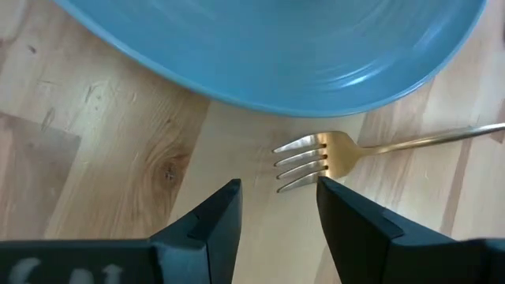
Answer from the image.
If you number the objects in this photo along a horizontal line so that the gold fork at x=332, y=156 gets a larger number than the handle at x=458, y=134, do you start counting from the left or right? right
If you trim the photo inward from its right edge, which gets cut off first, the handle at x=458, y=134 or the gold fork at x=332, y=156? the handle
